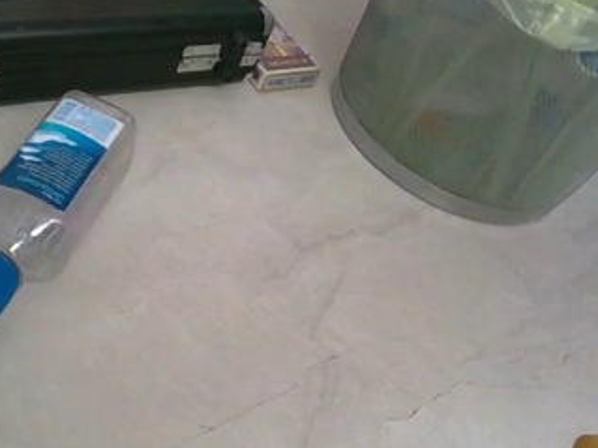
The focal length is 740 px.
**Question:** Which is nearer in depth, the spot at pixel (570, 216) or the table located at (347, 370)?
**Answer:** The table located at (347, 370).

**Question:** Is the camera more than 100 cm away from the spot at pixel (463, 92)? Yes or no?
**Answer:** No.

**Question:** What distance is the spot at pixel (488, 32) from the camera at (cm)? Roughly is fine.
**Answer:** 48 cm.

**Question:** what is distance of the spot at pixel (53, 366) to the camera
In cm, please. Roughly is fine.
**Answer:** 36 cm.

